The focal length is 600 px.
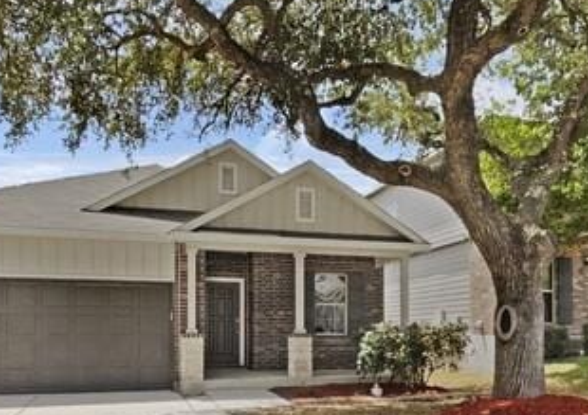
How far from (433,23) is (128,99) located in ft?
18.6

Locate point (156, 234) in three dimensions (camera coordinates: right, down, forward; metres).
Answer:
(-2.76, 0.56, 11.99)

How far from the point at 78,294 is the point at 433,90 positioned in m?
7.88

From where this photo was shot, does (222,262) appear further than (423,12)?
Yes

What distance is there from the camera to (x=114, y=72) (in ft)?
33.6

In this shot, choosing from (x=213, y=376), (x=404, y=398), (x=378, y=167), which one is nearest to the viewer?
(x=378, y=167)

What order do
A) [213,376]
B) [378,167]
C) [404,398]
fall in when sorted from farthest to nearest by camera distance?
[213,376] > [404,398] > [378,167]

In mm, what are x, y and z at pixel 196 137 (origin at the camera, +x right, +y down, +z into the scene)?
(-1905, -1312, 11866)

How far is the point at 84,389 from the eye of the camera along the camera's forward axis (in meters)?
11.8

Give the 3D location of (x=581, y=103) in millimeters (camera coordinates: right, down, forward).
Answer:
(4241, -1496, 9305)

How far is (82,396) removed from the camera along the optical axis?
11.1m

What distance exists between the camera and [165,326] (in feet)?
41.1

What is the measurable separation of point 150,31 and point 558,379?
11.4 metres

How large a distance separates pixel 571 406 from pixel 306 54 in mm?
6610

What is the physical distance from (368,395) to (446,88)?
6.06 m

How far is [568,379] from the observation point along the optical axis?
44.2ft

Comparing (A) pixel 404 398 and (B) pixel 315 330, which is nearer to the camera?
(A) pixel 404 398

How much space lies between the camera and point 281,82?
30.5ft

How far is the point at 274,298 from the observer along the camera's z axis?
1451cm

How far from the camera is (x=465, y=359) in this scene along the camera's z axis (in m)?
16.2

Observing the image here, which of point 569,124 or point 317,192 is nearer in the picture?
point 569,124

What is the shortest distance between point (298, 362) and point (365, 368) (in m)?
1.43

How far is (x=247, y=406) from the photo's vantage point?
10015mm
